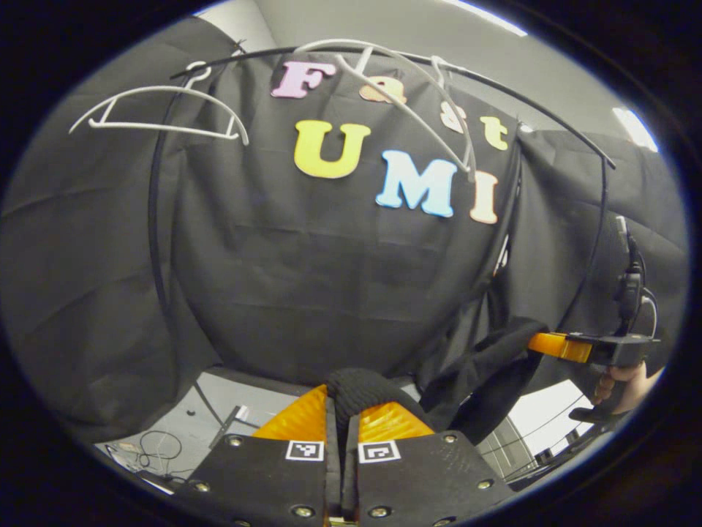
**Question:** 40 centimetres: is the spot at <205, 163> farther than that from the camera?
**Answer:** Yes

